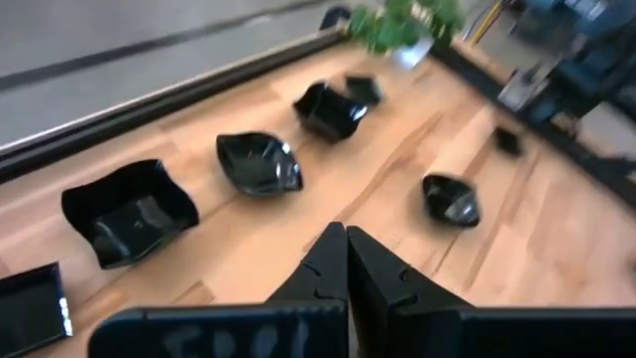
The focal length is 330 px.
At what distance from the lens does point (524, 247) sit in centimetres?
38.3

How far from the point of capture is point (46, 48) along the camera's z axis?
1.40 metres

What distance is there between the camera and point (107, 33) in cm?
153.4

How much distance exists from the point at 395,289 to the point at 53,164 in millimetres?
343

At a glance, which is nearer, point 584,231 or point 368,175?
point 368,175

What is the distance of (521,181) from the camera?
0.44 m

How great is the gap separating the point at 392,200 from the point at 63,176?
0.32 m

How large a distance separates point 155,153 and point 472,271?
1.158ft

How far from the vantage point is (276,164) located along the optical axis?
12.81 inches

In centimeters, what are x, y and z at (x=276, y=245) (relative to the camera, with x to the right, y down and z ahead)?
(-3.9, 6.3, 30.8)

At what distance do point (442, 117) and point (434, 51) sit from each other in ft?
0.48

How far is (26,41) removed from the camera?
4.566 ft

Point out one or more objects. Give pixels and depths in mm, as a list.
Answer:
- oval dish [258, 164]: 323 mm
- wavy square dish [131, 211]: 280 mm

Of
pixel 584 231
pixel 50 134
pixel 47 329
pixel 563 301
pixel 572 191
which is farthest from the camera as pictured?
pixel 572 191

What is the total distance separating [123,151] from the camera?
0.31m

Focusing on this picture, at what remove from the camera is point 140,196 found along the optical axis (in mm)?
287

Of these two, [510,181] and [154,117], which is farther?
[510,181]

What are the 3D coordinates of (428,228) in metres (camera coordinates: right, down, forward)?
(0.123, 0.055, 0.361)
